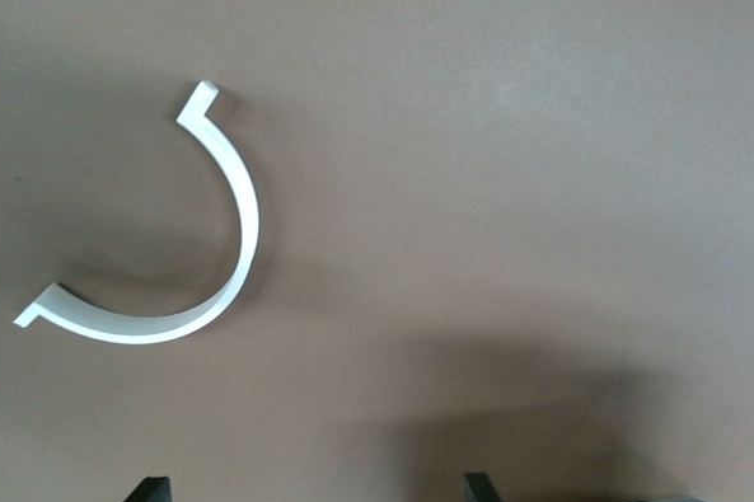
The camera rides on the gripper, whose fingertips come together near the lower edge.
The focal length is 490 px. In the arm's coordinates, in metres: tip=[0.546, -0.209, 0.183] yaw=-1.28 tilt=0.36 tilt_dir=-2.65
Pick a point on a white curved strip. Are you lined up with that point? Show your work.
White curved strip: pixel (57, 305)
Going straight down, the gripper lands at: (314, 274)
Error right in the image: about -0.165 m
Error up in the image: about -0.008 m
Image right, in the arm's axes = (cos(yaw), sin(yaw)) = (cos(-1.28), sin(-1.28)) = (0.287, -0.958)
Image up, in the arm's axes = (-sin(yaw), cos(yaw)) = (0.958, 0.287)
Move = error right * image right + error up * image up = -0.165 * (0.287, -0.958) + (-0.008) * (0.958, 0.287) = (-0.055, 0.156) m
New position = tip + move = (0.546, -0.209) + (-0.055, 0.156) = (0.491, -0.053) m
Distance to move = sqrt((-0.055)^2 + 0.156^2) = 0.165 m
Lined up (within 0.02 m)? 0.165 >= 0.02, so no
